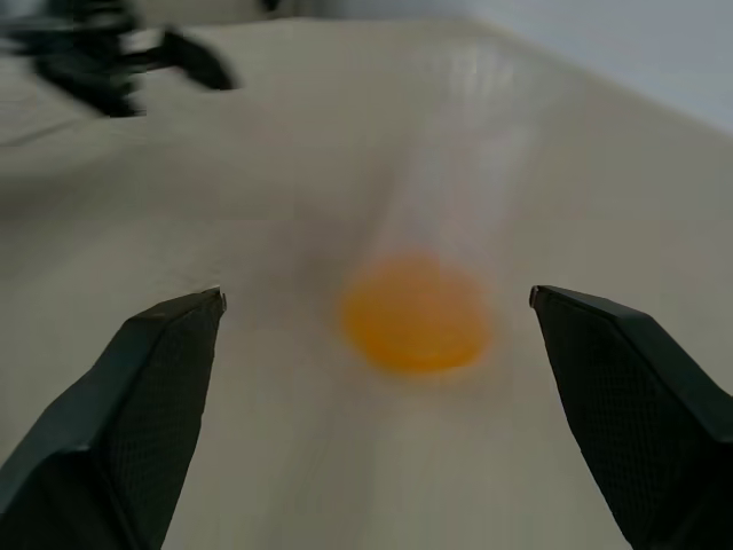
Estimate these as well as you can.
(1) How much more remote from the camera is pixel 543,293 than pixel 183,339 (millimeters)?
Solution: Close to 22mm.
(2) Estimate the true distance between pixel 159,472 and pixel 543,293. In millimeters, please.
Solution: Approximately 83mm.
(3) Find the depth of pixel 92,397. In millimeters, please.
Solution: Maybe 60mm.
